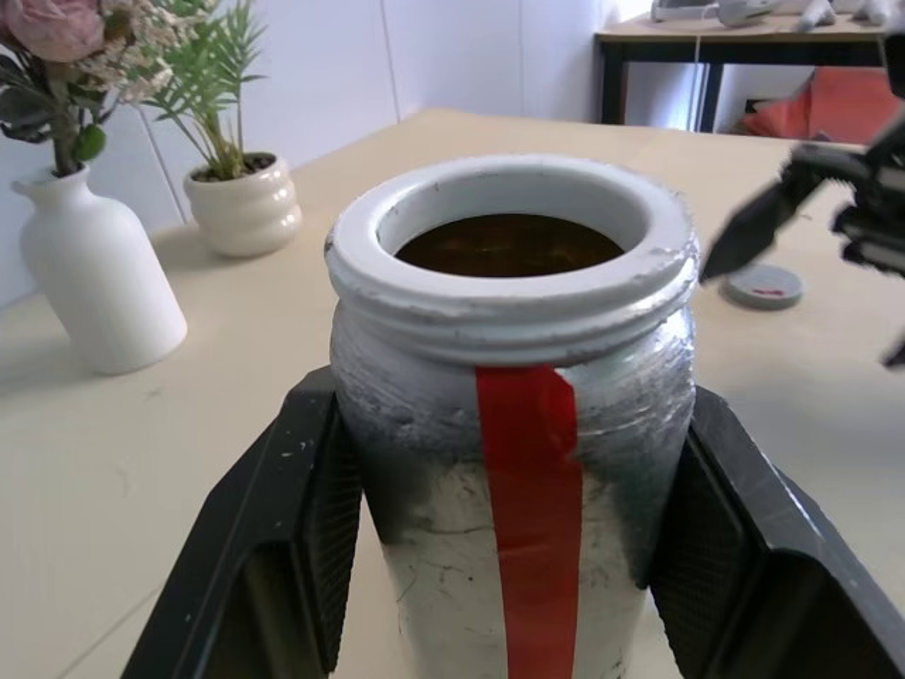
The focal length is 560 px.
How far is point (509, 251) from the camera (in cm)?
8.1
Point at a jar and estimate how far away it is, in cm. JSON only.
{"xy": [516, 406], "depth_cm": 5.6}
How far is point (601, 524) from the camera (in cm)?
6.4
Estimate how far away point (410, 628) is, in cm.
8.7
